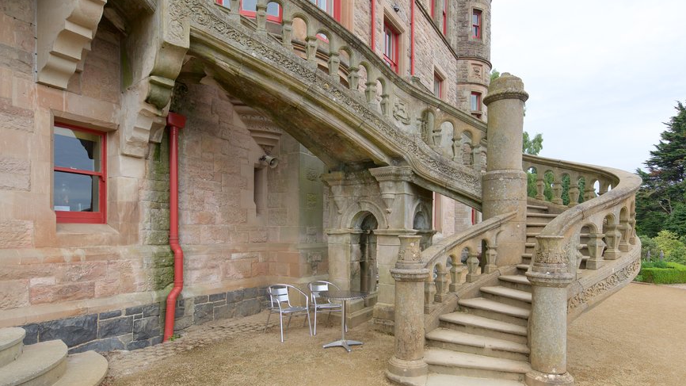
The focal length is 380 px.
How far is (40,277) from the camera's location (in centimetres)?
476

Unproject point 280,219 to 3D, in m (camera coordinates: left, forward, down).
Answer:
(1.27, 7.94, 0.53)

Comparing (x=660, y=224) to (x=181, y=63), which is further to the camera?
(x=660, y=224)

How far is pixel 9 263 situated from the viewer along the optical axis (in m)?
4.52

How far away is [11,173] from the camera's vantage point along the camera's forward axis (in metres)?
4.62

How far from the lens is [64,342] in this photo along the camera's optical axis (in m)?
4.82

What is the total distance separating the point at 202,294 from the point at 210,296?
16 cm

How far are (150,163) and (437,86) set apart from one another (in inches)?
451

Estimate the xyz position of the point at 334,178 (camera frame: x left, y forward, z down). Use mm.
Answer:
(143, 7227, -271)

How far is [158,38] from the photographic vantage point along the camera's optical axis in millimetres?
4677

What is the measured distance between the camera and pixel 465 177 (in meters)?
6.34

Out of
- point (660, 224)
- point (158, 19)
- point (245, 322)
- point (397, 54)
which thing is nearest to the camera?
point (158, 19)

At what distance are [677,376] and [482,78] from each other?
15156 mm

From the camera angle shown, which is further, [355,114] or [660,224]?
[660,224]

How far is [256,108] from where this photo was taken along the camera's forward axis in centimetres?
607

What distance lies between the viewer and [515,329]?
443 centimetres

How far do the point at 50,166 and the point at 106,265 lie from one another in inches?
55.9

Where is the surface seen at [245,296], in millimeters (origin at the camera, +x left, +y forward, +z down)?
(1808, 7400, 1947)

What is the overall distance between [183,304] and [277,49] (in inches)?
166

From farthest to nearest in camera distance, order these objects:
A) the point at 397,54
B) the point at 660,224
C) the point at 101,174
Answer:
the point at 660,224 > the point at 397,54 > the point at 101,174

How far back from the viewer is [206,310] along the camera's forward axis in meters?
6.72

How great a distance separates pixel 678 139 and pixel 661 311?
23.6 meters

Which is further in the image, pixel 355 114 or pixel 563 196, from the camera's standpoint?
pixel 563 196
